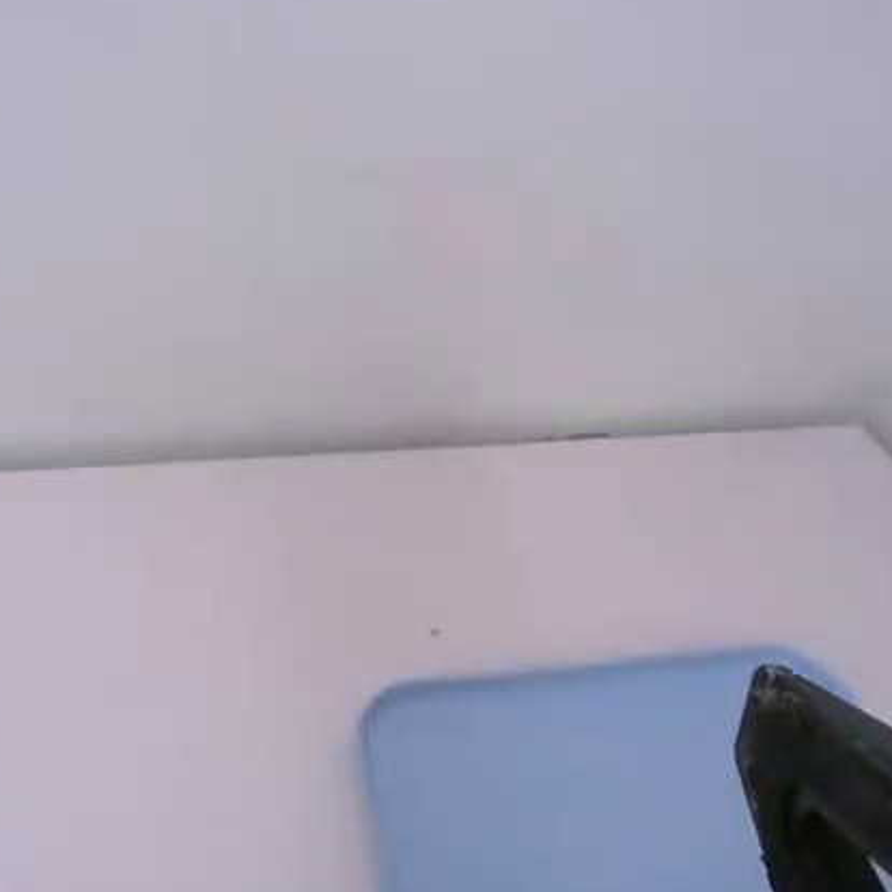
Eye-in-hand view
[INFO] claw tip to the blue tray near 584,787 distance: 36.8 cm.
